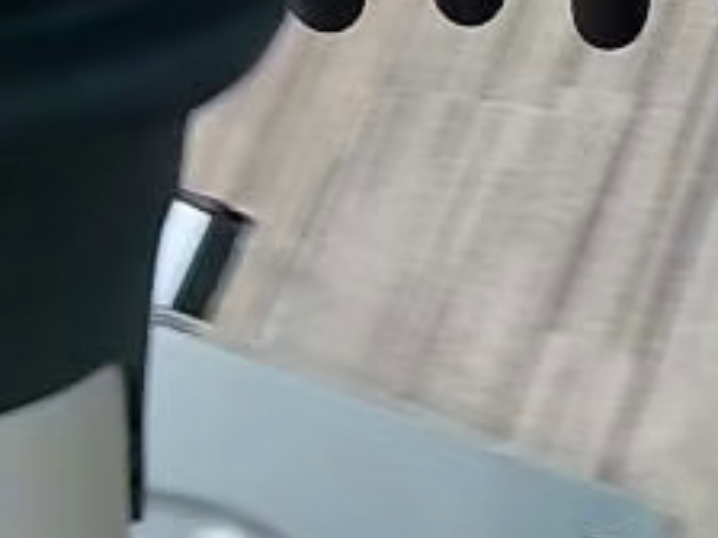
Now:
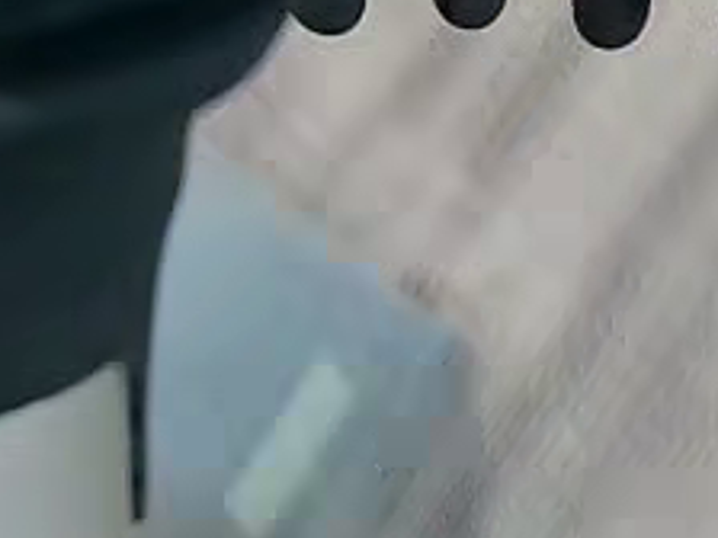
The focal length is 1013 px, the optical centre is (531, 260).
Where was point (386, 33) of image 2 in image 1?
[525, 258]
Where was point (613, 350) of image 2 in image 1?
out of view
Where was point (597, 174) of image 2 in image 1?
out of view
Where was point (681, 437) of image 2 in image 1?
out of view
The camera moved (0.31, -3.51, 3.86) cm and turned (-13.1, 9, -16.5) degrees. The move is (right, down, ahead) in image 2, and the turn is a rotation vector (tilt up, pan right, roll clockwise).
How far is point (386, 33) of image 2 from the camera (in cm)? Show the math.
In image 1: (525, 258)
Lens distortion: small
Corrected for the turn = (525, 258) rotated by (13.1, -9, 16.5) degrees = (399, -2)
Parallax in y = -2 - 33 = -35 px
Pixels from centre = -2 - 260 = -262 px
Depth = (focal length * move down - pixels from centre * move ahead) / parallax = (1013 * (-3.51) - (-262) * 3.86) / (-35) = (-3555.63 - (-1011.32)) / (-35) = -2544.31 / (-35) = 72.7 cm
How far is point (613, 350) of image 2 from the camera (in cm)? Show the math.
In image 1: out of view, so can't triangulate
Depth by eye ~ 62.6 cm
